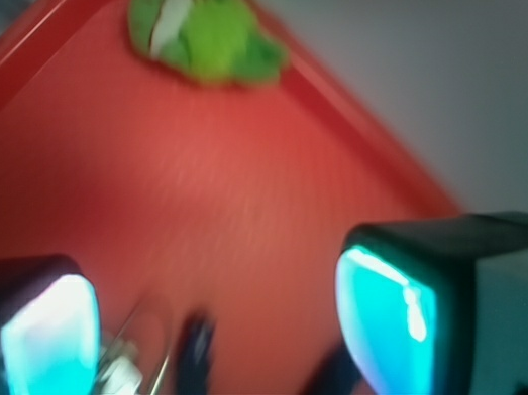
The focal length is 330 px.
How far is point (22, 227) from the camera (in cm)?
14.7
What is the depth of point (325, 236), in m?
0.175
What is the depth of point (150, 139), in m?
0.162
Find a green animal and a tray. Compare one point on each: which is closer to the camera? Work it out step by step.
Green animal: pixel (208, 36), depth ~ 14.3 cm
Tray: pixel (212, 201), depth ~ 16.5 cm
Depths: 14.3 < 16.5
Closer: green animal
